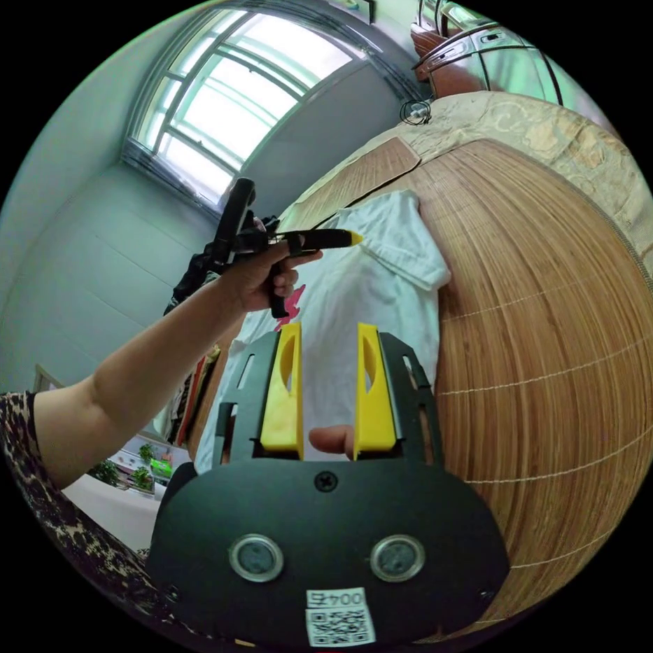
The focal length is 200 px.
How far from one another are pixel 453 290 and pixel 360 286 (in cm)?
15.4

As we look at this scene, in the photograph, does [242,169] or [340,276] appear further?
[242,169]

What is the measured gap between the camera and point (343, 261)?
1.330 ft

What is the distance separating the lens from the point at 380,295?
11.05 inches

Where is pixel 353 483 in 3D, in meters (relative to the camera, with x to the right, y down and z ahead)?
(0.007, 0.043, 0.043)

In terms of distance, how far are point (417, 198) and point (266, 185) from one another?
8.490 feet

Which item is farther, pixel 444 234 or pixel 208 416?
pixel 208 416

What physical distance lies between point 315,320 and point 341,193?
2.072ft

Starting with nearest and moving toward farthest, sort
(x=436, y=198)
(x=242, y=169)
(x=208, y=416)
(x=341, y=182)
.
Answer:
(x=436, y=198), (x=208, y=416), (x=341, y=182), (x=242, y=169)

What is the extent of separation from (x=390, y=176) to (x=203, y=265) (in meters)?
1.21

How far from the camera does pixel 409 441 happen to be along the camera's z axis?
0.06m

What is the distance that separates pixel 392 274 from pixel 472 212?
0.17 m

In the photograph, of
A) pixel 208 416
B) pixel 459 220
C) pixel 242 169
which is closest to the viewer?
pixel 459 220

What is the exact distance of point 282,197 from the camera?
226.2 cm

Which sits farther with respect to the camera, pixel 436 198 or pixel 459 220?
pixel 436 198

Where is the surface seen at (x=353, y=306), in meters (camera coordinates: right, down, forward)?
(0.043, -0.032, 0.310)

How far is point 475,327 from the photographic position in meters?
0.16

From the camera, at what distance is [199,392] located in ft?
2.37

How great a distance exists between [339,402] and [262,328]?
37.2 cm

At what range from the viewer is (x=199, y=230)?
8.186 ft

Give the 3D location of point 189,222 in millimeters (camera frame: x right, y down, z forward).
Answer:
(-2122, -1627, 2373)

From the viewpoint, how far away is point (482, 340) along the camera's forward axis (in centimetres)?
15.3

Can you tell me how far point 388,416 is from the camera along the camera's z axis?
0.07 m
